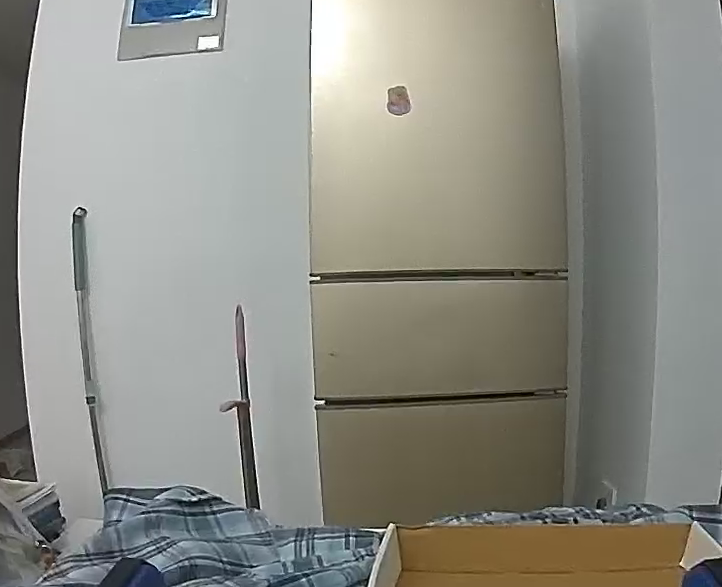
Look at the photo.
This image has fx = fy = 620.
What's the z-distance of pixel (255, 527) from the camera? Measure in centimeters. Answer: About 51.0 cm.
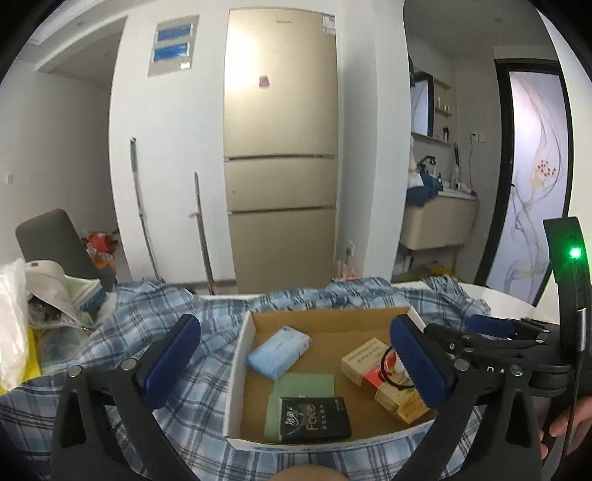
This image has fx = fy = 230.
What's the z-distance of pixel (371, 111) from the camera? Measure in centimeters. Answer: About 106.0 cm.
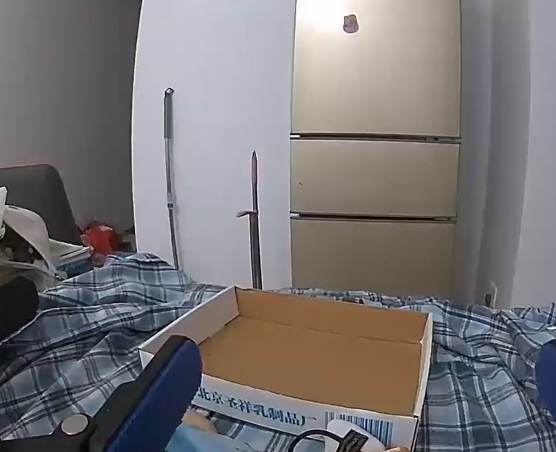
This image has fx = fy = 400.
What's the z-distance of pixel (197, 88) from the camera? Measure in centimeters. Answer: About 177.0 cm.
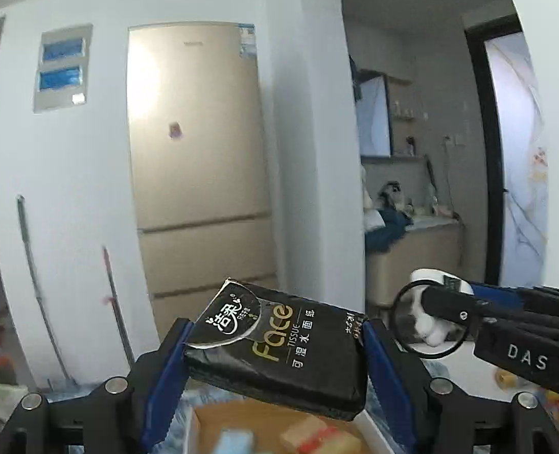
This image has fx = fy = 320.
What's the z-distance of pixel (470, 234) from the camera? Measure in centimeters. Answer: About 189.5 cm.
